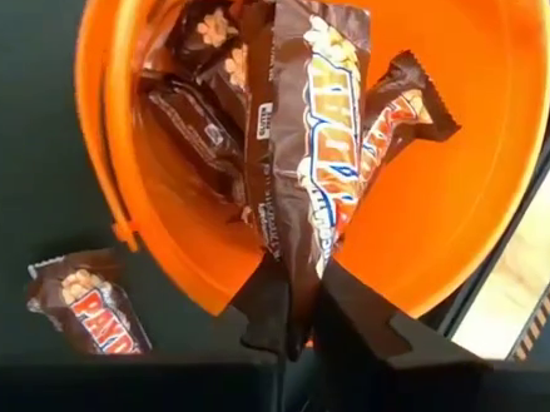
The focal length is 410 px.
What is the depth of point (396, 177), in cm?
16.8
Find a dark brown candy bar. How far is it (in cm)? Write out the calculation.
Location: (201, 129)
Edges: (180, 151), (224, 115)
Apparent span = sqrt((224 - 180)^2 + (151 - 115)^2) = 57 px
Physical span: about 2.7 cm
Distance from the camera = focal length * physical span / apparent span = 410 * 2.7 / 57 = 19.4 cm
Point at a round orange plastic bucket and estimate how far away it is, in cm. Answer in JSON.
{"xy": [472, 21], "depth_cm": 14.9}
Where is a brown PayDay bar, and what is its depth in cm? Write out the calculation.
Location: (303, 34)
Edges: (245, 153), (358, 150)
Apparent span = sqrt((358 - 245)^2 + (153 - 150)^2) = 113 px
Physical span: about 2.8 cm
Distance from the camera = focal length * physical span / apparent span = 410 * 2.8 / 113 = 10.2 cm
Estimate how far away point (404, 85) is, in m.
0.149
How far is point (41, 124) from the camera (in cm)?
18.1
